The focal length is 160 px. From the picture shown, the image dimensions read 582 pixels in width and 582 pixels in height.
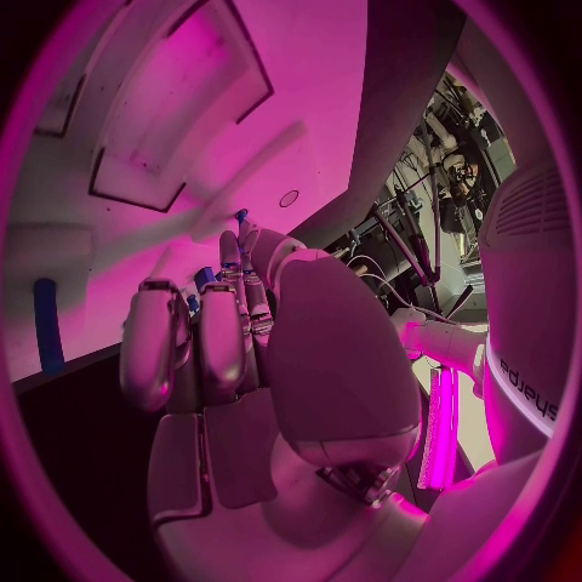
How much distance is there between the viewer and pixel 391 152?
0.19m

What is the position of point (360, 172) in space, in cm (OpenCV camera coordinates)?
(11.1, -14.1, 20.7)

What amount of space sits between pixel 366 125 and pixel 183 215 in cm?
17.4

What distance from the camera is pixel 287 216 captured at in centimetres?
19.5

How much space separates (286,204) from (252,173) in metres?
0.07

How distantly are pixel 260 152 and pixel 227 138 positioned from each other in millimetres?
27

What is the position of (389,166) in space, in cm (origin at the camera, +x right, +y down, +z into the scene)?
(19.1, -18.4, 23.4)

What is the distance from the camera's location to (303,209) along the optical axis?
206 millimetres

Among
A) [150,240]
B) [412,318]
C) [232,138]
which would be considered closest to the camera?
[232,138]

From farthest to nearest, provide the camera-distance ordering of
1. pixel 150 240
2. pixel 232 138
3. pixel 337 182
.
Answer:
1. pixel 337 182
2. pixel 150 240
3. pixel 232 138

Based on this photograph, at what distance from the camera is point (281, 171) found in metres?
0.11

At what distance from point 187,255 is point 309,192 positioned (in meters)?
0.14

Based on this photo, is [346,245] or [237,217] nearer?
[237,217]

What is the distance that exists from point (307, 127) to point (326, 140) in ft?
0.10

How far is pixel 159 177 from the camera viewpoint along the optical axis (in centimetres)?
4.9

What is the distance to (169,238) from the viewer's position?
0.11 m

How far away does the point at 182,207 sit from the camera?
92 millimetres

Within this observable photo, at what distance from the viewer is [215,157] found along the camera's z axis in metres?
0.07

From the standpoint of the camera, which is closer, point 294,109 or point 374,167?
point 294,109

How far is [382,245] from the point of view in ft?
4.52

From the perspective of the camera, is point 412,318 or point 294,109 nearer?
point 294,109

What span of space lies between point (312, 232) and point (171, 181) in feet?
1.03

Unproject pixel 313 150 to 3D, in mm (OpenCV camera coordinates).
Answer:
(22, -92, 115)
